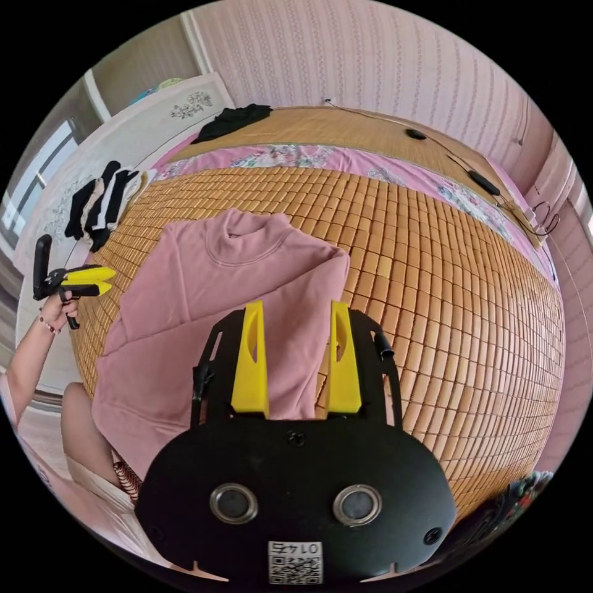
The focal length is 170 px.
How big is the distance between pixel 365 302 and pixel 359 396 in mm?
198

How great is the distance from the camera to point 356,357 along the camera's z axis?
7.7 centimetres

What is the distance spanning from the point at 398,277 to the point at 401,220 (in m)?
0.139

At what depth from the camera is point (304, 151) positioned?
0.436 meters

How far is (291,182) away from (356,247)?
0.249m

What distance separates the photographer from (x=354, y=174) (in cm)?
35.7

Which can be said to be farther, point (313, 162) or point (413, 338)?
point (313, 162)

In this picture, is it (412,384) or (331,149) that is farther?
(331,149)

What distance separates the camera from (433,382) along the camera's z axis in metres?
0.184

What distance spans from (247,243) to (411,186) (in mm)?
430

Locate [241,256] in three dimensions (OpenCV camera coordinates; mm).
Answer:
(-99, -81, 286)

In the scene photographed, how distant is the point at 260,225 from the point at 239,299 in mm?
147

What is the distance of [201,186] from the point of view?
432 millimetres

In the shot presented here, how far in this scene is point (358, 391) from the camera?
62 millimetres

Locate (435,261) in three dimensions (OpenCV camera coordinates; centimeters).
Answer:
(24.9, -7.4, 24.9)

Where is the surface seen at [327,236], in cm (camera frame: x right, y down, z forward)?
(5.1, -11.7, 29.1)

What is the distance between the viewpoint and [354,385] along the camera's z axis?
6.5 cm

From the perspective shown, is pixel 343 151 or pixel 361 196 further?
pixel 343 151

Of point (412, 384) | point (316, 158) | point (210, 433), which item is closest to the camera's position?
point (210, 433)

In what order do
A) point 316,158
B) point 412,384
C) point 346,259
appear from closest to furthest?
point 412,384 → point 346,259 → point 316,158

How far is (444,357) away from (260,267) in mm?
320

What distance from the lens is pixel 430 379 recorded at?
0.187 metres

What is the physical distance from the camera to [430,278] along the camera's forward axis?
24.0 centimetres
